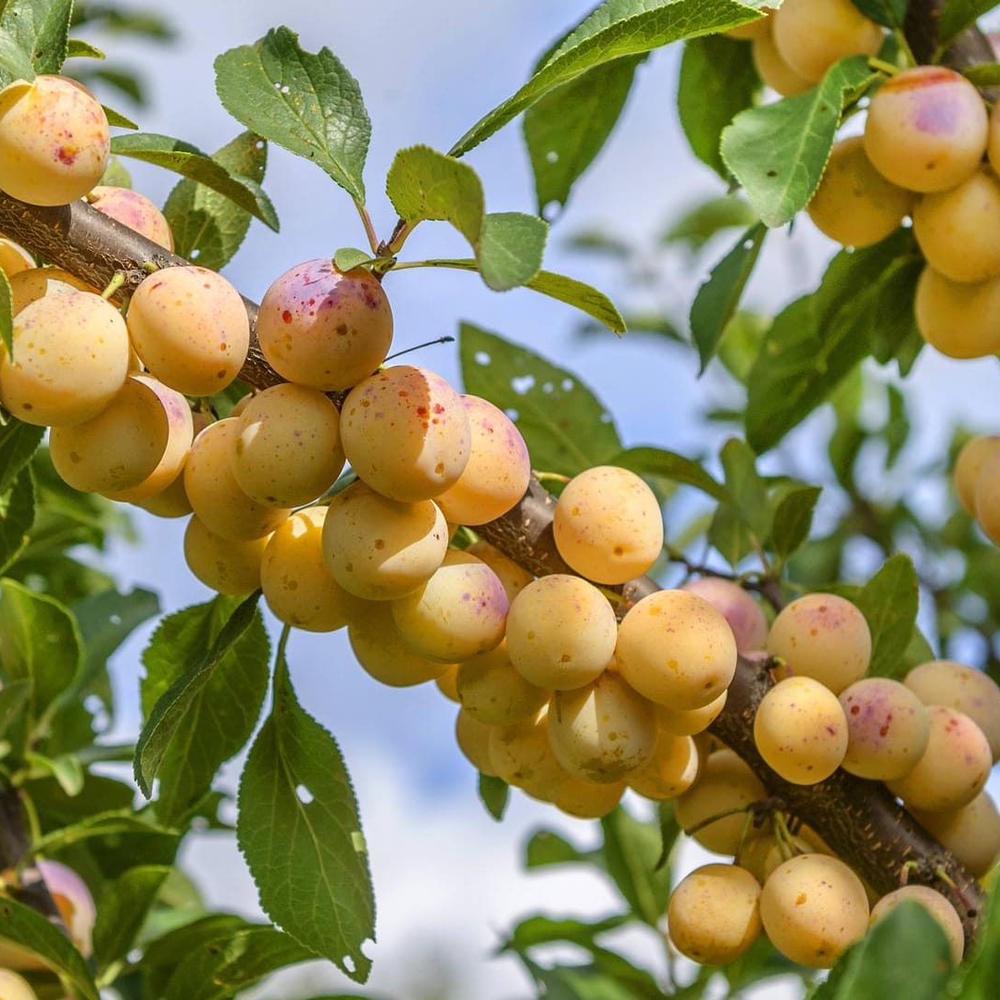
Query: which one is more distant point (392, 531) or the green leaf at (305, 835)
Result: the green leaf at (305, 835)
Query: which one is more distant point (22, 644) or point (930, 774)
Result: point (22, 644)
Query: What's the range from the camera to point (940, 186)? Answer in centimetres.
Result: 52.1 centimetres
